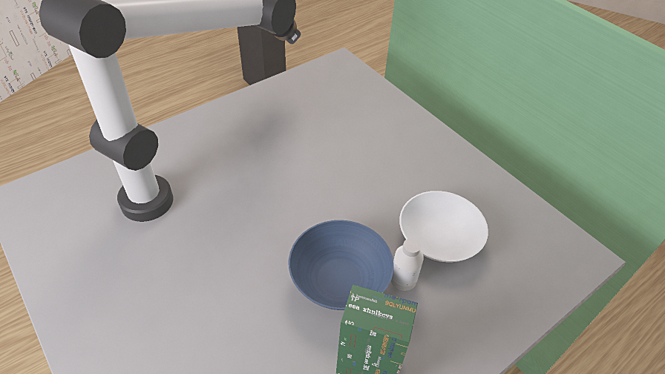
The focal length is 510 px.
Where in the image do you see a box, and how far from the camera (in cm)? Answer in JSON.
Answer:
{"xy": [374, 332], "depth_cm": 68.6}

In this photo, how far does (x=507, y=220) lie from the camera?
105.2 centimetres

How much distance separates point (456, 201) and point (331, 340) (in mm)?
387

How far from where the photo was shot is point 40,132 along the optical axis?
2.520 m

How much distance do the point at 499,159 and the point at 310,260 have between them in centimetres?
72.2

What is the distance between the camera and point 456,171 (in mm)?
1141

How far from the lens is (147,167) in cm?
96.1

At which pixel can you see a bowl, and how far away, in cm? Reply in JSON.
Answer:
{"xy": [339, 262], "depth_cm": 96.7}

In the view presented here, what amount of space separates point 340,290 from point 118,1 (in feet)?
1.965

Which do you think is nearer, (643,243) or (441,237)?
(441,237)

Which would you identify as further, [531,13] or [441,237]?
[531,13]

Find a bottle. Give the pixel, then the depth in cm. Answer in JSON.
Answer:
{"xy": [407, 265], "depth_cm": 87.7}

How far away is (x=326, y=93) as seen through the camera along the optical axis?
1313mm

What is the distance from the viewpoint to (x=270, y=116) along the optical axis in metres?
1.246

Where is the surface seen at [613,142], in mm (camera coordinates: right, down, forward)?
(617, -99, 1112)

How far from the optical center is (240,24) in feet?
3.038

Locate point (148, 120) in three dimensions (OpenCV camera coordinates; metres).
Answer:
(-0.947, -0.341, 2.604)

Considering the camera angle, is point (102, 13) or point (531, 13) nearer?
point (102, 13)

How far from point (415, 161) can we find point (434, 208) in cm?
15.3

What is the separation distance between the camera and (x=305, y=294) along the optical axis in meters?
0.874
